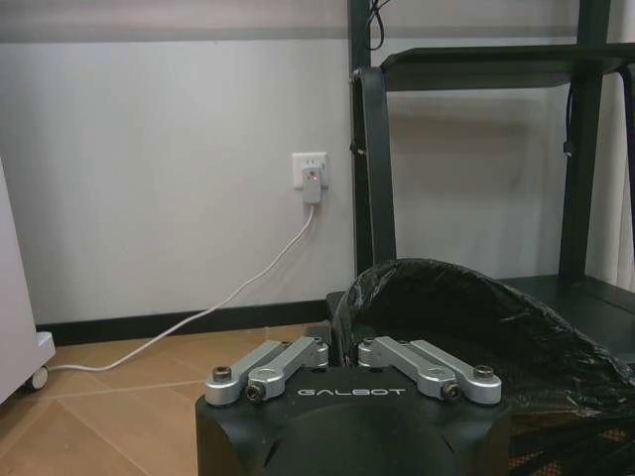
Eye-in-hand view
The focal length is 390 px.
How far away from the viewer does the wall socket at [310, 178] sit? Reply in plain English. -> It's 0.901 metres away.
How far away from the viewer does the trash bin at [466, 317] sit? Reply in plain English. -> It's 0.280 metres away.
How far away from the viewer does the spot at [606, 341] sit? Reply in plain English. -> It's 0.665 metres away.
